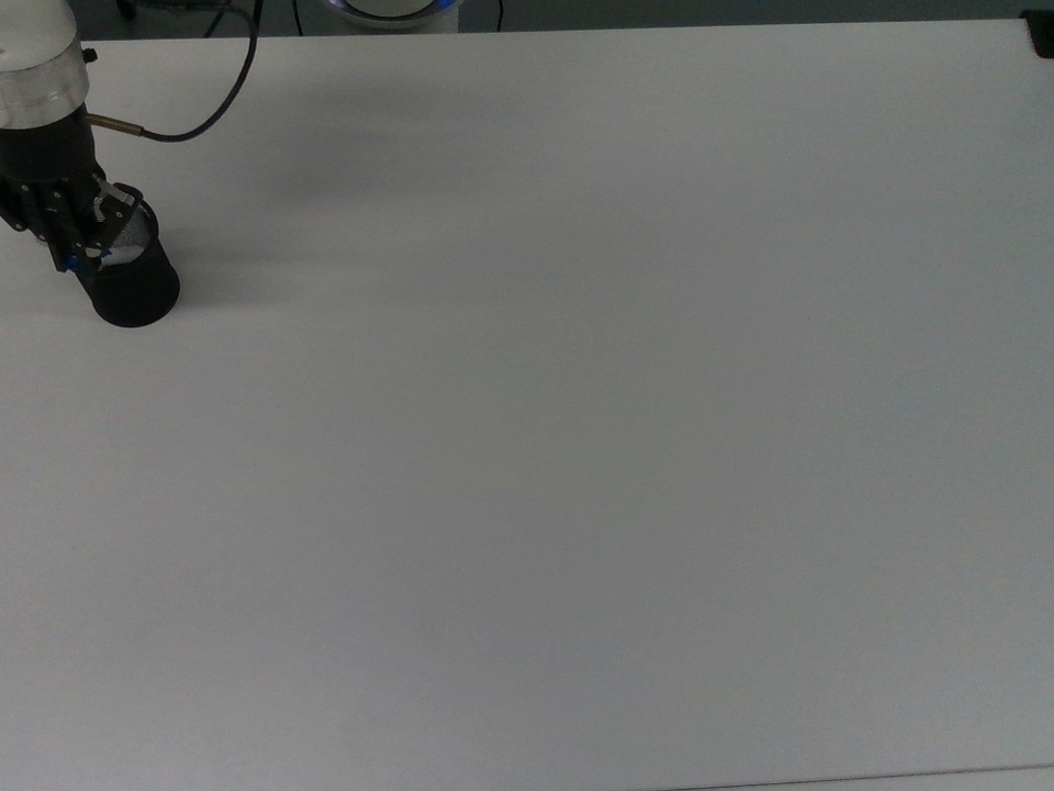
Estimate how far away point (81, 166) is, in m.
0.72
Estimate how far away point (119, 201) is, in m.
0.75
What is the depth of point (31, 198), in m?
0.74
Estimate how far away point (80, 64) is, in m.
0.67
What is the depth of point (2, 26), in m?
0.60
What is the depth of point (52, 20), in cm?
62.0
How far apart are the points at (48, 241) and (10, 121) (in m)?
0.16
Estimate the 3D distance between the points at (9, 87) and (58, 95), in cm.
3.2
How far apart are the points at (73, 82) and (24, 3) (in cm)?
7.1
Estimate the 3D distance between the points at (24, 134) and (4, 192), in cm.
11.5
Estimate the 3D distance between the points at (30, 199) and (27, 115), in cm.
11.2
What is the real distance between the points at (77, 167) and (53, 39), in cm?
10.9
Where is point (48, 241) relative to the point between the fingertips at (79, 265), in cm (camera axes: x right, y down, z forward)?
-1.1, -1.5, -3.5
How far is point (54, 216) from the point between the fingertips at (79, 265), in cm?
5.0
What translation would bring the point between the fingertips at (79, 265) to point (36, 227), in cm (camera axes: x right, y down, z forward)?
-1.5, -2.3, -4.8
